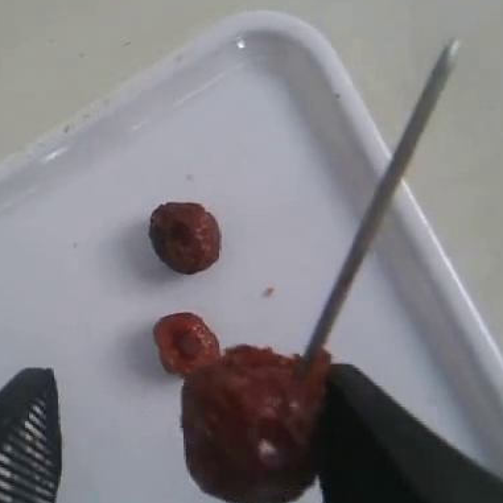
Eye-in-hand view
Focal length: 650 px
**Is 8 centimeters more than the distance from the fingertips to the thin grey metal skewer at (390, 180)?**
no

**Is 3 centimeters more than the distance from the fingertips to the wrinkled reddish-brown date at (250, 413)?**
yes

